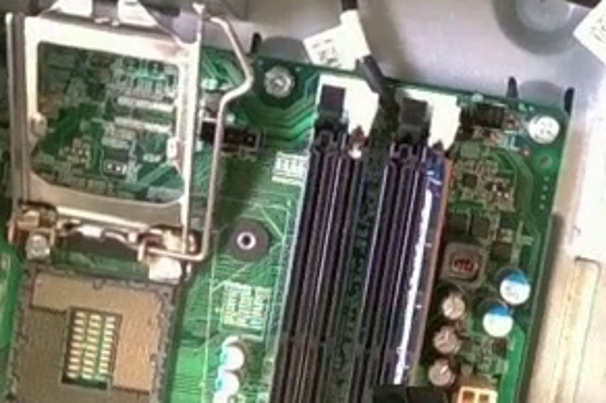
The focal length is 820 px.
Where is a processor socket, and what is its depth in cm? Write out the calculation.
Location: (102, 345)
Endpoints: (18, 338), (163, 361)
Span in pixels = √((163 − 18)² + (361 − 338)²) = 147 px
Physical span ≈ 4.0 cm
Distance = focal length × physical span ÷ span in pixels = 820 × 4.0 ÷ 147 = 22.3 cm
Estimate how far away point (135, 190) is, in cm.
22.1
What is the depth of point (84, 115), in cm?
22.0
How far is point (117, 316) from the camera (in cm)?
22.3
